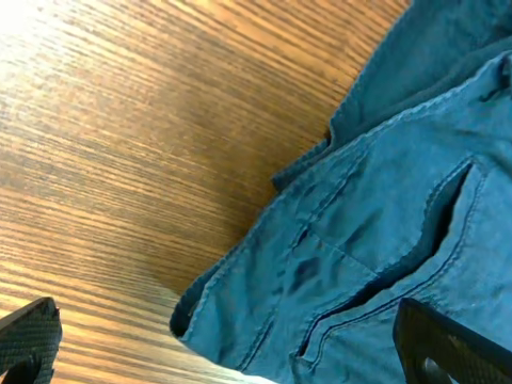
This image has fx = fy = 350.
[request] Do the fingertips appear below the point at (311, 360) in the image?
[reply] No.
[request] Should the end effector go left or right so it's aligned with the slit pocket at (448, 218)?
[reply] Right.
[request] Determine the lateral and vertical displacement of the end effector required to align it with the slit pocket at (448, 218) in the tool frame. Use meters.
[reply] Right 0.124 m; down 0.026 m.
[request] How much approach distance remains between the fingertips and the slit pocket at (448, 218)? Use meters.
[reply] Roughly 0.097 m.
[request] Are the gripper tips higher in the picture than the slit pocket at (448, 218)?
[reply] No.
